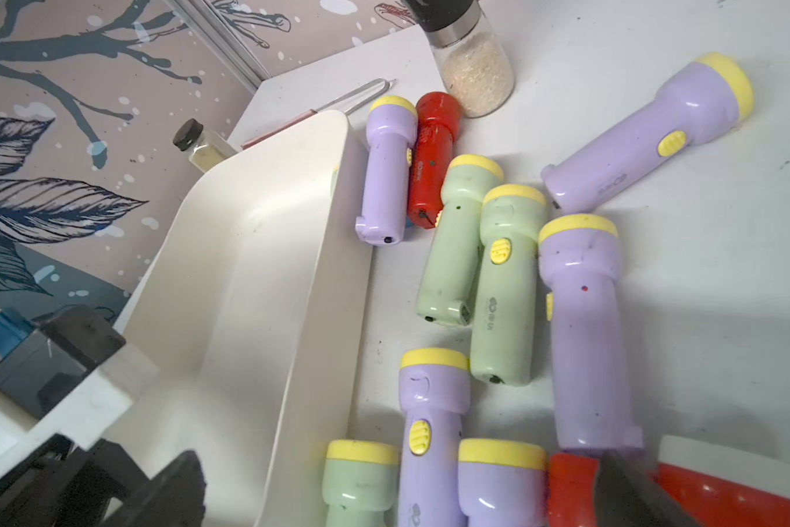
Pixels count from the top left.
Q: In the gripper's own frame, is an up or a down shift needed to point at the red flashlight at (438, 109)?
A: up
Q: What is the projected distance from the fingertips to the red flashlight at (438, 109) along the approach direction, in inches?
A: 12.5
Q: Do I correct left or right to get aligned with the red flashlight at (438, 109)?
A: right
